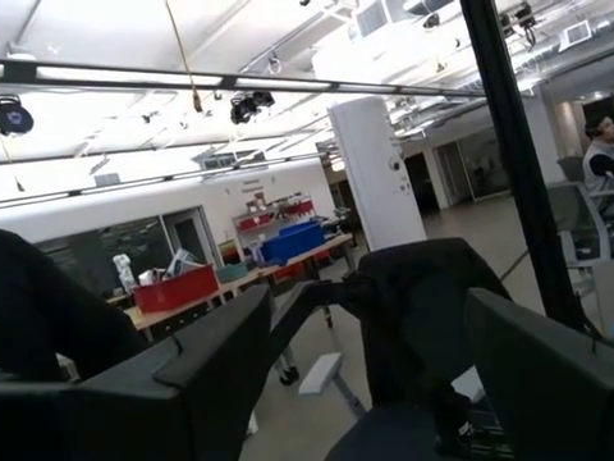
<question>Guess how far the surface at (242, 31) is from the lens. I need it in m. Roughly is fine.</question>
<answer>3.4 metres.</answer>
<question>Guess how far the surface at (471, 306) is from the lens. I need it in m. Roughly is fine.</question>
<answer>0.1 metres.</answer>
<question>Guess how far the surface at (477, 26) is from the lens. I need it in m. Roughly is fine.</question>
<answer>0.6 metres.</answer>
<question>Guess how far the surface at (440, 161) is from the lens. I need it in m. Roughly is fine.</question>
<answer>5.2 metres.</answer>
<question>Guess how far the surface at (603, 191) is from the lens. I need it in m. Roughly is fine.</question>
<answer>3.2 metres.</answer>
